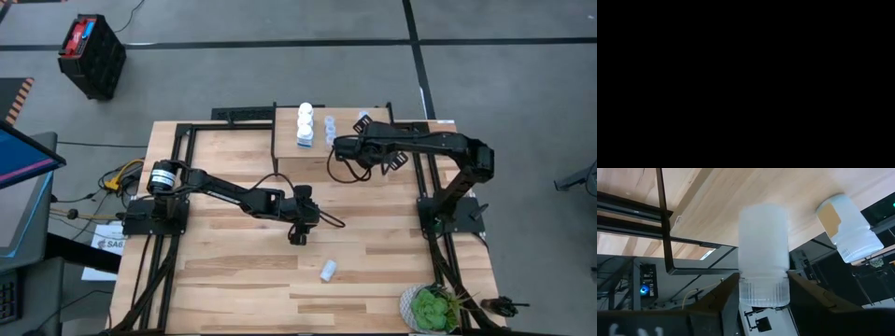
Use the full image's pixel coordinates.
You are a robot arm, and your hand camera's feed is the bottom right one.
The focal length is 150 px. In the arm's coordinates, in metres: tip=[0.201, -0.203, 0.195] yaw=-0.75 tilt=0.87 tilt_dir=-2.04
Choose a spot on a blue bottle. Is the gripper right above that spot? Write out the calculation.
Blue bottle: at (764, 252)
Where the gripper would land: (738, 214)
Gap right in the picture ≈ 0.005 m
Gap up in the picture ≈ 0.015 m, ignoring height (the point only appears below the landing spot because of the viewpoint)
Picture right, in the arm's axes = (cos(yaw), sin(yaw)) = (cos(-0.75), sin(-0.75)) = (0.732, -0.682)
Picture up, in the arm's axes = (-sin(yaw), cos(yaw)) = (0.682, 0.732)
Move = gap right × picture right + gap up × picture up = 0.005 × (0.732, -0.682) + 0.015 × (0.682, 0.732) = (0.014, 0.008) m
Target = tip + move = (0.201, -0.203) + (0.014, 0.008) = (0.215, -0.195) m
Length of the move = √(0.014² + 0.008²) = 0.016 m
Lined up (within 0.02 m)? 0.016 < 0.02, so yes
